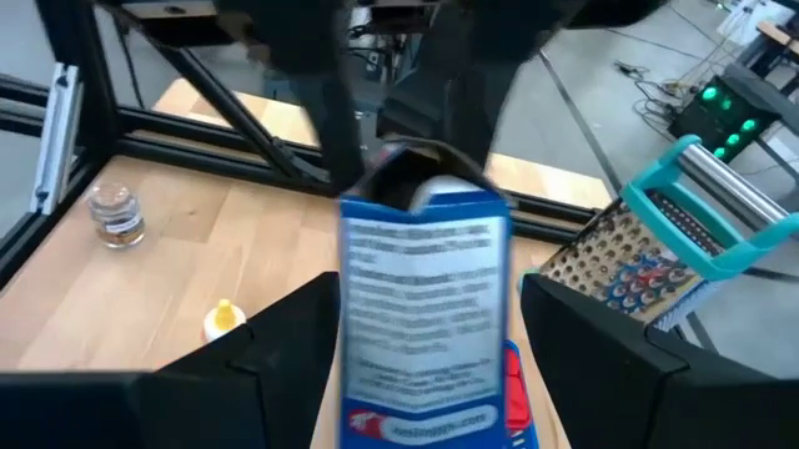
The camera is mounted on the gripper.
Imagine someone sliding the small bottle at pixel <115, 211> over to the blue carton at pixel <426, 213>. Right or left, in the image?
right

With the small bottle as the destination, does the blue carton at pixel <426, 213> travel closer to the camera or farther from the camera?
farther

